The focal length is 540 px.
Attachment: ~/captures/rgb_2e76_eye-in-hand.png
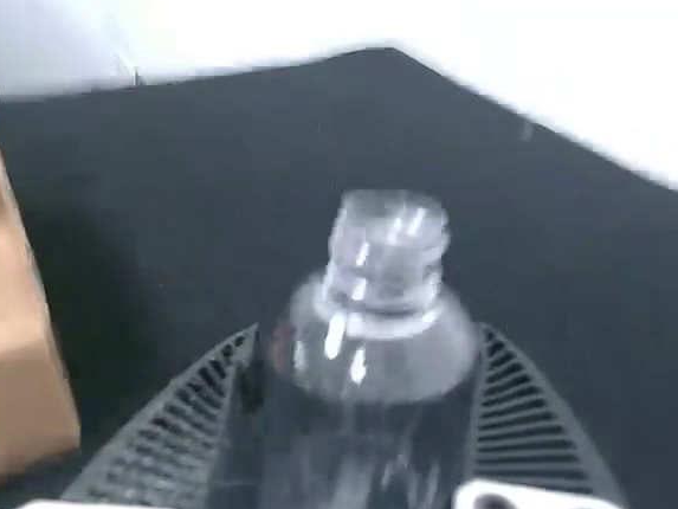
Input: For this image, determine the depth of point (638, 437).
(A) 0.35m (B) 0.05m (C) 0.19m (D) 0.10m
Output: C
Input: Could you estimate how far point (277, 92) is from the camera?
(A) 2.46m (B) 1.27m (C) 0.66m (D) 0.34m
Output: D
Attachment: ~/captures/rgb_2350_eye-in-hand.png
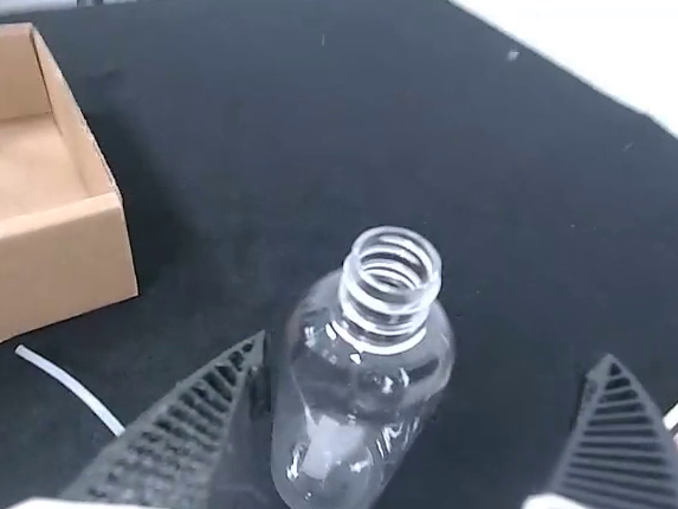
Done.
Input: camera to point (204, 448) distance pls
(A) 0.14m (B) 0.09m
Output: B
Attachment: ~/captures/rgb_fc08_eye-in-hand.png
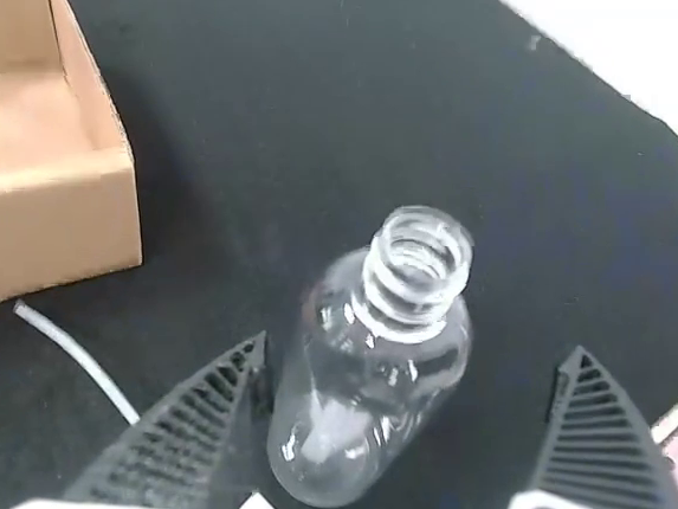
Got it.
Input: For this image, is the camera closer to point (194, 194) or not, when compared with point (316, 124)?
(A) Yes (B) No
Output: A
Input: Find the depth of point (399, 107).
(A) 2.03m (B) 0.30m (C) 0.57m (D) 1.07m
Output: B
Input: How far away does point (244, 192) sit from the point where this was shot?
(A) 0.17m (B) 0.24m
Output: B
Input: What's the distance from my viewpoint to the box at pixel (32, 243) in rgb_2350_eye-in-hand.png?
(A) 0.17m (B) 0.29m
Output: A
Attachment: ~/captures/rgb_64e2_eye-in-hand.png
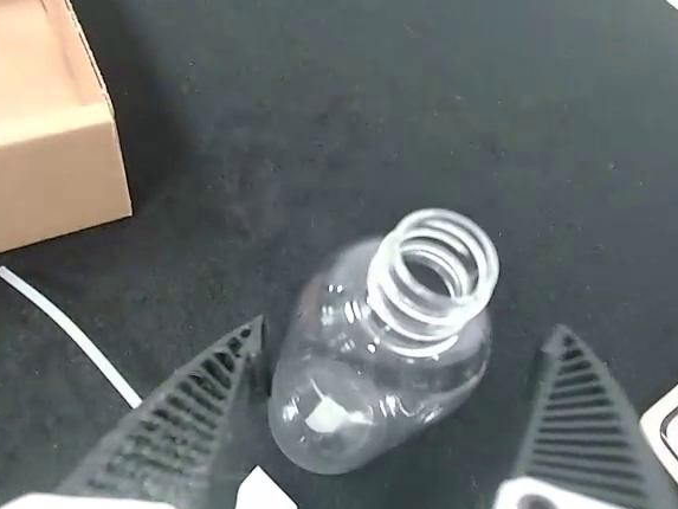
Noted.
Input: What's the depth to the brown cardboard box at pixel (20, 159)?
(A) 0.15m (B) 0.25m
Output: A
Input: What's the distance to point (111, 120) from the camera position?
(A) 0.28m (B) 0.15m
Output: B
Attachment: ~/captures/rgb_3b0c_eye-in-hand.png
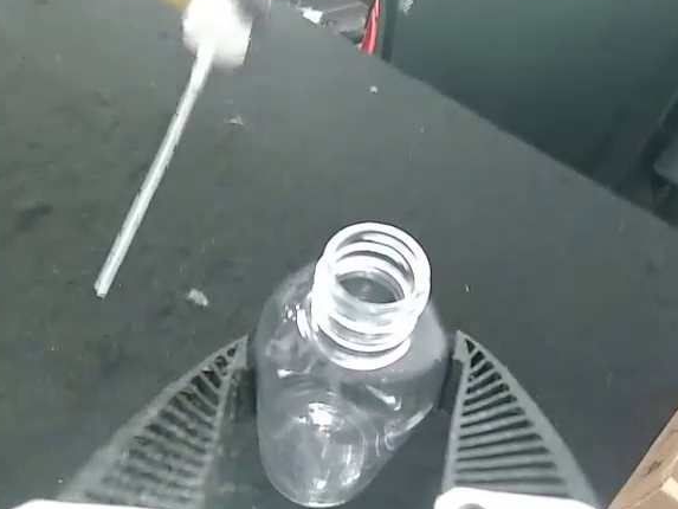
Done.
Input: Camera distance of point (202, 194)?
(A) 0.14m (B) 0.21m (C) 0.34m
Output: C
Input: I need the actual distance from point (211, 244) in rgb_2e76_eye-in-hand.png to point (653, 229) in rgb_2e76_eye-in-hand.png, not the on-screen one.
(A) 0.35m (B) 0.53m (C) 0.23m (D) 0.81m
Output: C
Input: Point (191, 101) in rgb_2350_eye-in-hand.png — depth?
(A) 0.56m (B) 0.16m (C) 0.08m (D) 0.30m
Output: D
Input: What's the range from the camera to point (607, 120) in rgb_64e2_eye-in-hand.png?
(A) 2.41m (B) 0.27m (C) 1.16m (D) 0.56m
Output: B
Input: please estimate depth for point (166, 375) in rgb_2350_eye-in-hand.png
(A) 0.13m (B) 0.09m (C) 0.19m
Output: C
